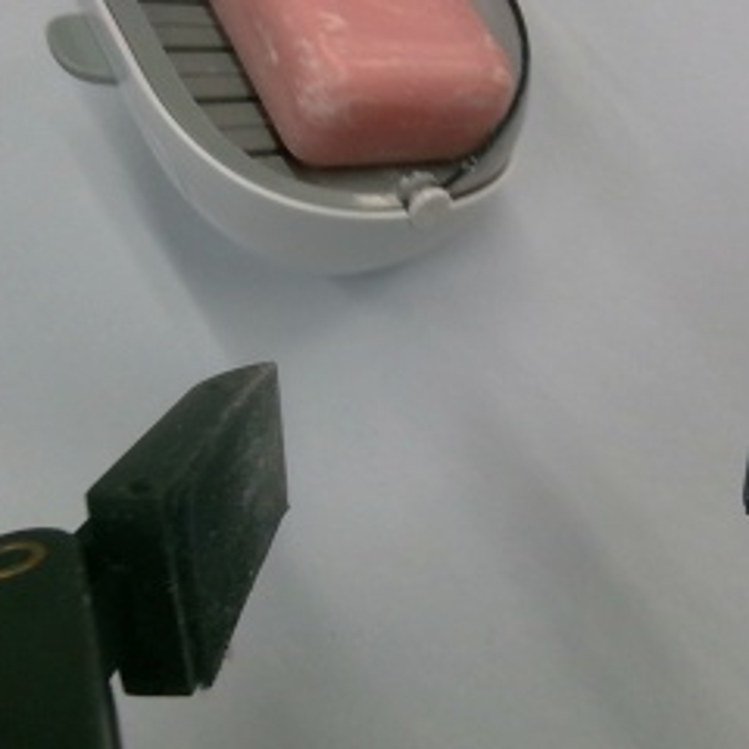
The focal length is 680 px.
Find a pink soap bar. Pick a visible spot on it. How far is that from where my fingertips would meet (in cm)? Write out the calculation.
Where the fingertips would meet: at (517, 413), depth ≈ 11.2 cm
Pink soap bar: at (379, 73), depth ≈ 13.3 cm
Ahead = object depth - fingertip depth = 13.3 - 11.2 = 2.1 cm
Right of the fingertips ≈ -2.6 cm
Down from the fingertips ≈ -6.6 cm
Total distance = √(ahead² + right² + down²) = √(2.1² + (-2.6)² + (-6.6)²) = 7.4 cm
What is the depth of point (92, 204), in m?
0.19
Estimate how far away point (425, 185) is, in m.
0.14
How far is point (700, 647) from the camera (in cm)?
15.3
